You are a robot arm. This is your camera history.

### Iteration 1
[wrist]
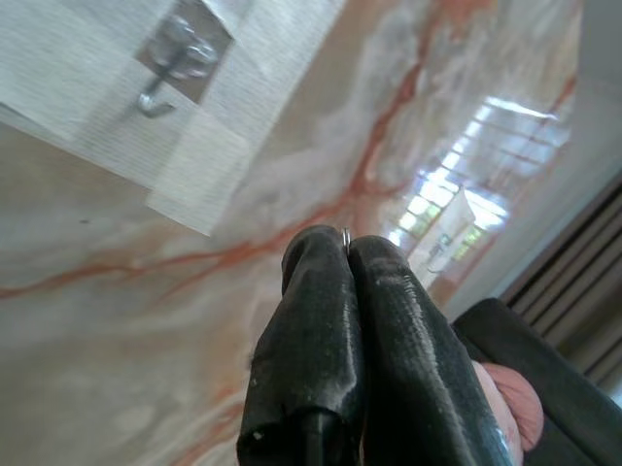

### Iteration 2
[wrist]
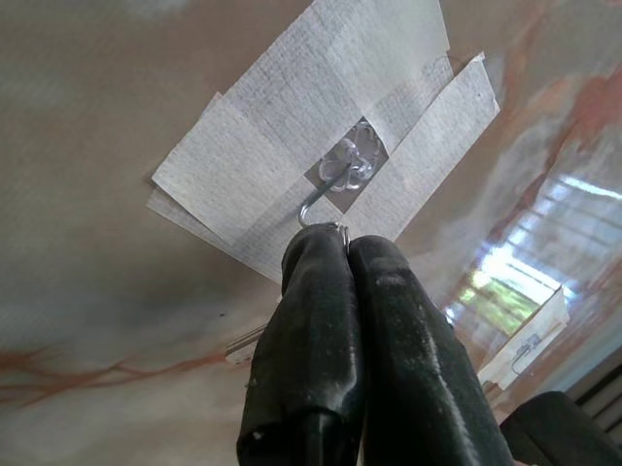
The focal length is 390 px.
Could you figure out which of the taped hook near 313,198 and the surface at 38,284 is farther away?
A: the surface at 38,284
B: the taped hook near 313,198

B

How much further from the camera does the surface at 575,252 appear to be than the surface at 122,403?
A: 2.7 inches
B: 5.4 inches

B

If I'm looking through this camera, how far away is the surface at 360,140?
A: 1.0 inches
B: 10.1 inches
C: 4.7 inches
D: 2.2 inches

C

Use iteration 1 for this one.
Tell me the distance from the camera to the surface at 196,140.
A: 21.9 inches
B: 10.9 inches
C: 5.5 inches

C

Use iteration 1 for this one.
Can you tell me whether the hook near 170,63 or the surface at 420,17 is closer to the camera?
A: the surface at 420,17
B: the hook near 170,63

B

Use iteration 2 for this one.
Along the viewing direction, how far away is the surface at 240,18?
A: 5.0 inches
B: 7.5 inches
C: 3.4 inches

C

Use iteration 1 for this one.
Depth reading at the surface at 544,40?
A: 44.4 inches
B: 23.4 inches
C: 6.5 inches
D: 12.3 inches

D

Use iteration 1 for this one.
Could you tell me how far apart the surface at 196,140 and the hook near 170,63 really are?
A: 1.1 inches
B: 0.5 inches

A

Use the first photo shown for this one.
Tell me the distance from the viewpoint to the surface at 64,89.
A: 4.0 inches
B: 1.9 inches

A

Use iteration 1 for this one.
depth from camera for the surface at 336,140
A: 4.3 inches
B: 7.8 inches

B

